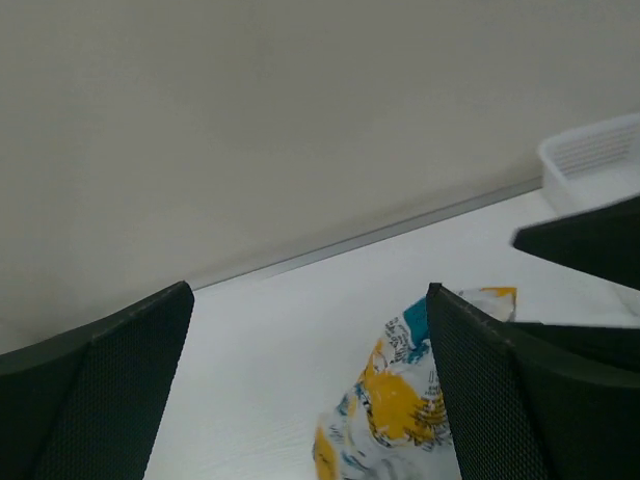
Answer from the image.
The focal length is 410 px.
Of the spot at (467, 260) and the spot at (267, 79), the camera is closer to the spot at (267, 79).
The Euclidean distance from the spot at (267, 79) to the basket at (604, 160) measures 0.676 m.
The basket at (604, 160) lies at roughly 0.766 m from the camera.
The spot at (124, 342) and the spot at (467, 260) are 0.688 m apart.
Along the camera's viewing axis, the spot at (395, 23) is 0.435 m out.
